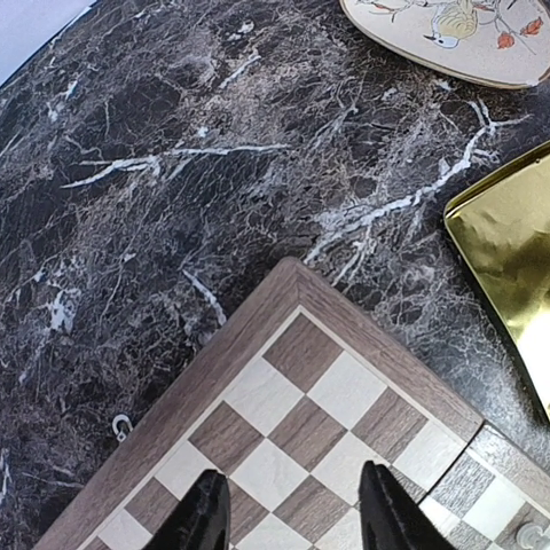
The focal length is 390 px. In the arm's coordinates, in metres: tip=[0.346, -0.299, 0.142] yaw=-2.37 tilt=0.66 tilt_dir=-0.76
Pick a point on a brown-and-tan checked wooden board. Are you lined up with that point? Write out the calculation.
Brown-and-tan checked wooden board: pixel (299, 394)
Where the gripper would land if it went straight down: (299, 429)
Offset right in the image ≈ 0.000 m
Offset up in the image ≈ 0.018 m
Image right, in the arm's axes = (cos(yaw), sin(yaw)) = (cos(-2.37), sin(-2.37)) = (-0.717, -0.697)
Image up, in the arm's axes = (-sin(yaw), cos(yaw)) = (0.697, -0.717)
Move = offset right × image right + offset up × image up = 0.000 × (-0.717, -0.697) + 0.018 × (0.697, -0.717) = (0.013, -0.013) m
New position = tip + move = (0.346, -0.299) + (0.013, -0.013) = (0.359, -0.312) m
Distance to move = √(0.013² + (-0.013)²) = 0.018 m
Lined up (within 0.02 m)? 0.018 < 0.02, so yes
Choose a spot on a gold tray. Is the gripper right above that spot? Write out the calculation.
Gold tray: pixel (520, 226)
Where the gripper would land if it went straight down: (299, 429)
Offset right in the image ≈ 0.151 m
Offset up in the image ≈ 0.117 m
Image right, in the arm's axes = (cos(yaw), sin(yaw)) = (cos(-2.37), sin(-2.37)) = (-0.717, -0.697)
Image up, in the arm's axes = (-sin(yaw), cos(yaw)) = (0.697, -0.717)
Move = offset right × image right + offset up × image up = 0.151 × (-0.717, -0.697) + 0.117 × (0.697, -0.717) = (-0.027, -0.189) m
New position = tip + move = (0.346, -0.299) + (-0.027, -0.189) = (0.319, -0.488) m
Distance to move = √((-0.027)² + (-0.189)²) = 0.191 m
Lined up (within 0.02 m)? 0.191 ≥ 0.02, so no
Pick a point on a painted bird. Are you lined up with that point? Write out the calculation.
Painted bird: pixel (454, 23)
Where the gripper would land if it went straight down: (299, 429)
Offset right in the image ≈ 0.137 m
Offset up in the image ≈ 0.295 m
Image right, in the arm's axes = (cos(yaw), sin(yaw)) = (cos(-2.37), sin(-2.37)) = (-0.717, -0.697)
Image up, in the arm's axes = (-sin(yaw), cos(yaw)) = (0.697, -0.717)
Move = offset right × image right + offset up × image up = 0.137 × (-0.717, -0.697) + 0.295 × (0.697, -0.717) = (0.107, -0.307) m
New position = tip + move = (0.346, -0.299) + (0.107, -0.307) = (0.453, -0.606) m
Distance to move = √(0.107² + (-0.307)²) = 0.325 m
Lined up (within 0.02 m)? 0.325 ≥ 0.02, so no
